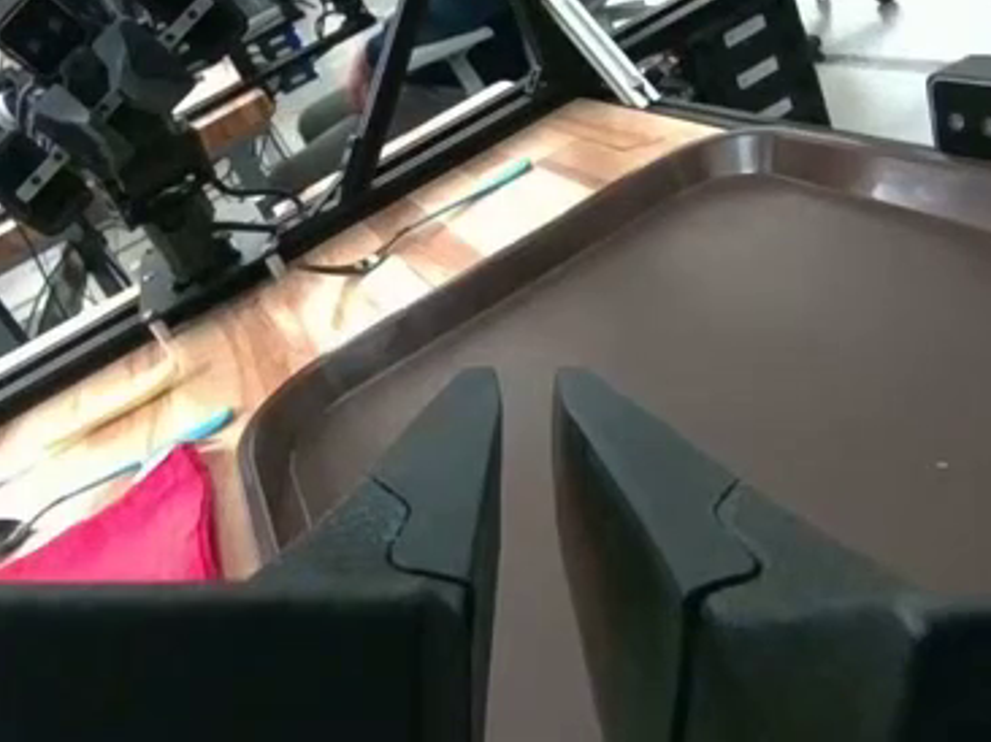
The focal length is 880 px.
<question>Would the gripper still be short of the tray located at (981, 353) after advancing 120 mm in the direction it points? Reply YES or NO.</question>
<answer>YES</answer>
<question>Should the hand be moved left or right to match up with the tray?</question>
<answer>right</answer>
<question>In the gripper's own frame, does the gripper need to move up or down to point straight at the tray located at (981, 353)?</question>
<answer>down</answer>
